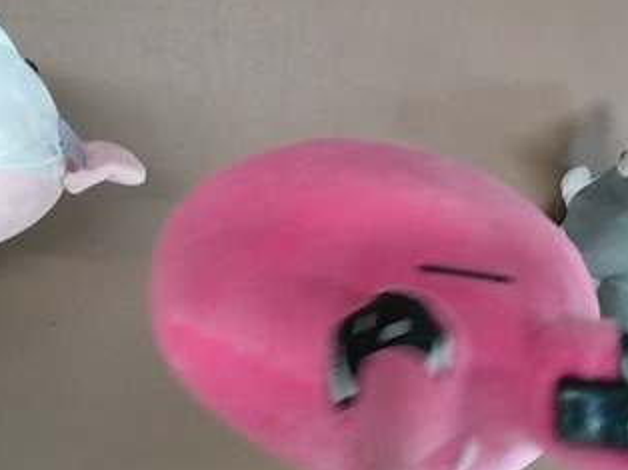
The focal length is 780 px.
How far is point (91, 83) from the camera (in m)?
0.505
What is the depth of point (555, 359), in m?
0.316
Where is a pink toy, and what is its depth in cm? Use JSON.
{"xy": [365, 305], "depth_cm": 32.6}
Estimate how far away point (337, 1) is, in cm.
60.3
